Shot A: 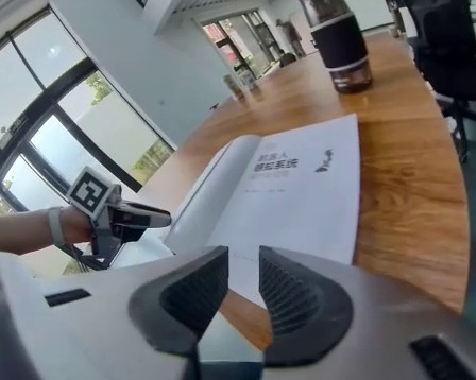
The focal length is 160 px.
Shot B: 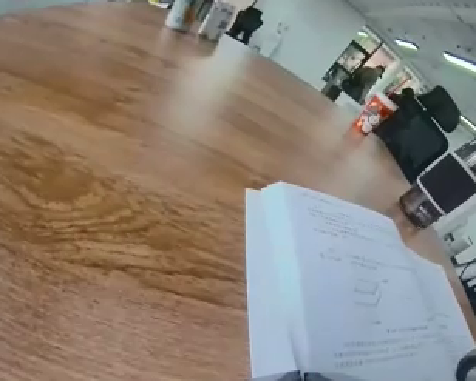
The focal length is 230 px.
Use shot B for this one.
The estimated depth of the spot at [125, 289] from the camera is 0.110 m.
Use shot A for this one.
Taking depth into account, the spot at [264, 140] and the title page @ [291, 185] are 0.150 m apart.
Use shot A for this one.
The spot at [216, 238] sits 0.225 m from the camera.
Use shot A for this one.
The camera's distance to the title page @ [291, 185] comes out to 0.198 m.
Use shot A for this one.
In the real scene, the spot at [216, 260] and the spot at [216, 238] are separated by 0.132 m, point to point.
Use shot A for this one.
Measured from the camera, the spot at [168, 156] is 3.002 m away.
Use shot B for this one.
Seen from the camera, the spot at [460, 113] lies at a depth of 1.133 m.
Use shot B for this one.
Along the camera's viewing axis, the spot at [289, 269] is 0.152 m out.
